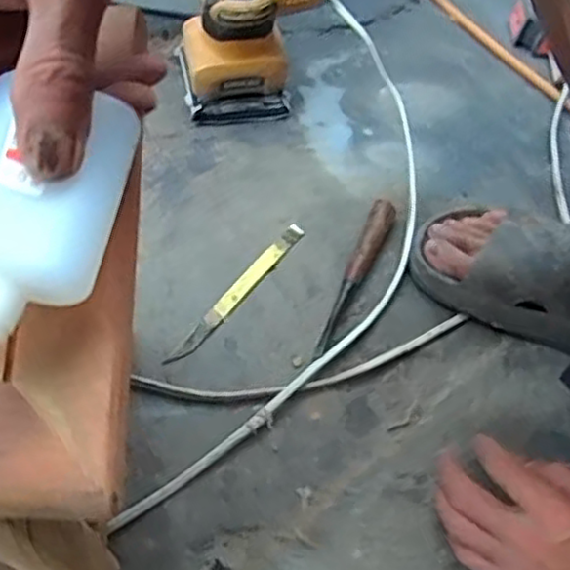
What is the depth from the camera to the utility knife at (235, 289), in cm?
63.3
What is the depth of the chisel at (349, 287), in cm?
63.4
